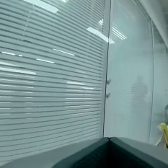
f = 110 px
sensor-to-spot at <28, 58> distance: 47.8 centimetres
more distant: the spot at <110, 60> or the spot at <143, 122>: the spot at <143, 122>
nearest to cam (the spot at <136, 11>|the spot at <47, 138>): the spot at <47, 138>
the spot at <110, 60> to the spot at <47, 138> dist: 67.3 centimetres
